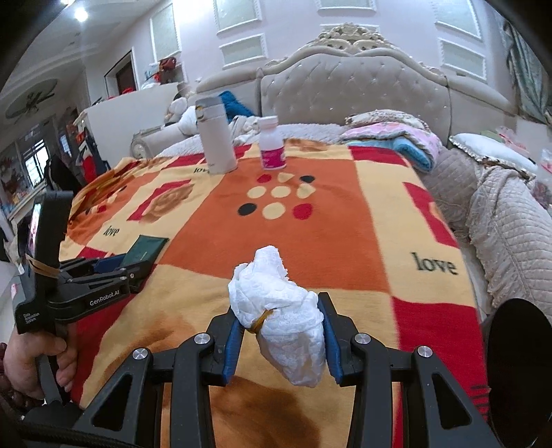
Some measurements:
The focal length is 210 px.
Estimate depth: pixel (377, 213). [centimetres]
around 24.3 centimetres
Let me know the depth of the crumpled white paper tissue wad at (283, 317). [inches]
around 3.4 inches
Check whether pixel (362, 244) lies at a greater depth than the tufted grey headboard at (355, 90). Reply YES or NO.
NO
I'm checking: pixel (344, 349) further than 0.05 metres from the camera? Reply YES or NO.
YES
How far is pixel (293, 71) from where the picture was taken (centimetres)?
around 118.9 centimetres
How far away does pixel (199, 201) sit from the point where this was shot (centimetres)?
around 34.3 centimetres
